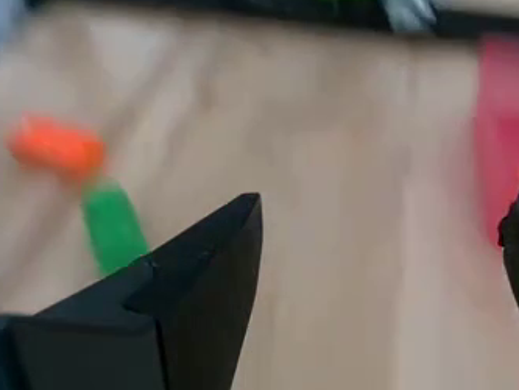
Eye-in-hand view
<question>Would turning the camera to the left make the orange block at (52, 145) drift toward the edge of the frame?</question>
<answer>No.</answer>
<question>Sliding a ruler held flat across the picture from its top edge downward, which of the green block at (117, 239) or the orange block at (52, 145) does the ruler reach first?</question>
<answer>The orange block.</answer>
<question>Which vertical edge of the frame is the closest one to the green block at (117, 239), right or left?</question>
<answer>Left.</answer>
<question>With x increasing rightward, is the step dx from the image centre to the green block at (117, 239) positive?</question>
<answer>No.</answer>
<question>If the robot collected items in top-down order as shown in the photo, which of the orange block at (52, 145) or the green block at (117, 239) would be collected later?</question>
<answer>The green block.</answer>
